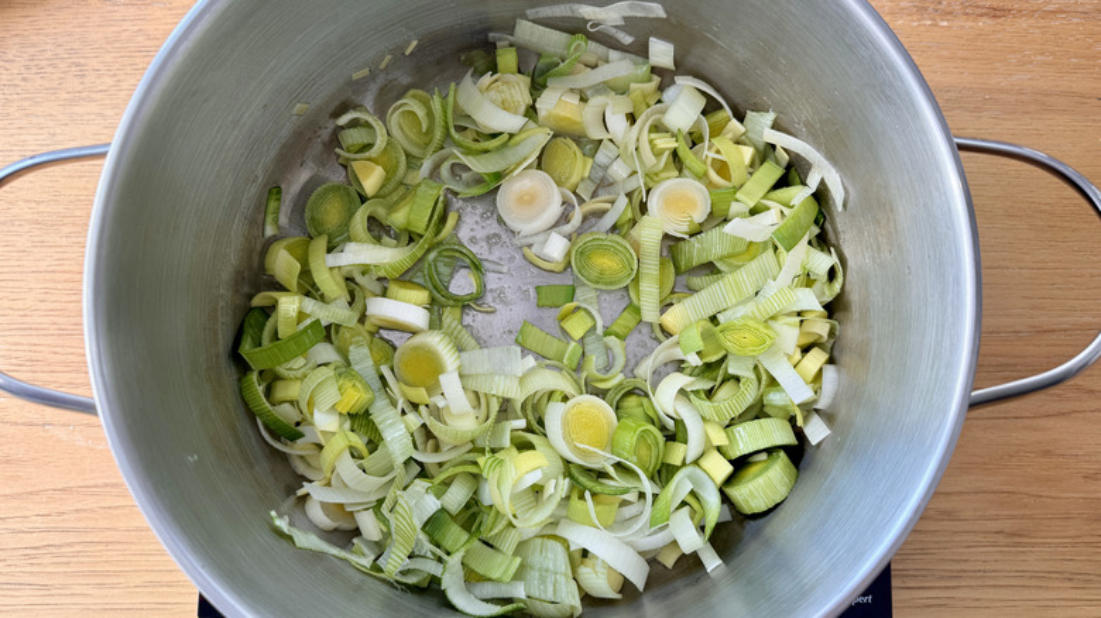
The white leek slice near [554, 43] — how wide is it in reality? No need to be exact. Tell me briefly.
That'd be about 0.01 meters.
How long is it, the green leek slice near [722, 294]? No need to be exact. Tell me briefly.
Roughly 0.05 meters.
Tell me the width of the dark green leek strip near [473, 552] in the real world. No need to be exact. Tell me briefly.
It measures about 0.01 meters.
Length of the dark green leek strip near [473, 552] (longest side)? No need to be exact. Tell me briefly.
0.04 meters.
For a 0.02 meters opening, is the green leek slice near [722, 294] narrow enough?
Yep.
